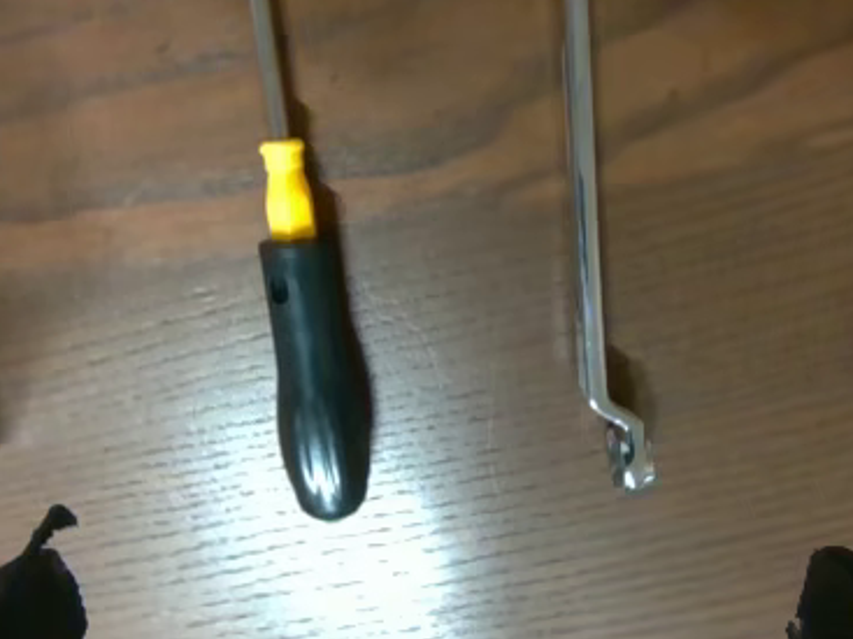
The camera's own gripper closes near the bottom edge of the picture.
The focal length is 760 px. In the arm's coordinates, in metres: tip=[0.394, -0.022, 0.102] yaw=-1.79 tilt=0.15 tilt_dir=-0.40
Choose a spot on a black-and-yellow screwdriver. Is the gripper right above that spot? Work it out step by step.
Black-and-yellow screwdriver: pixel (317, 352)
Spot straight below the gripper: (423, 351)
Error right in the image ≈ -0.026 m
Error up in the image ≈ 0.005 m
Image right, in the arm's axes = (cos(yaw), sin(yaw)) = (cos(-1.79), sin(-1.79)) = (-0.217, -0.976)
Image up, in the arm's axes = (-sin(yaw), cos(yaw)) = (0.976, -0.217)
Move = error right × image right + error up × image up = -0.026 × (-0.217, -0.976) + 0.005 × (0.976, -0.217) = (0.011, 0.024) m
Target = tip + move = (0.394, -0.022) + (0.011, 0.024) = (0.405, 0.002) m
Length of the move = √(0.011² + 0.024²) = 0.026 m
Lined up (within 0.02 m)? 0.026 ≥ 0.02, so no
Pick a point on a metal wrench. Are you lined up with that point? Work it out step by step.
Metal wrench: pixel (633, 468)
Spot straight below the gripper: (423, 351)
Error right in the image ≈ 0.055 m
Error up in the image ≈ -0.028 m
Image right, in the arm's axes = (cos(yaw), sin(yaw)) = (cos(-1.79), sin(-1.79)) = (-0.217, -0.976)
Image up, in the arm's axes = (-sin(yaw), cos(yaw)) = (0.976, -0.217)
Move = error right × image right + error up × image up = 0.055 × (-0.217, -0.976) + (-0.028) × (0.976, -0.217) = (-0.039, -0.048) m
Target = tip + move = (0.394, -0.022) + (-0.039, -0.048) = (0.355, -0.070) m
Length of the move = √((-0.039)² + (-0.048)²) = 0.062 m
Lined up (within 0.02 m)? 0.062 ≥ 0.02, so no
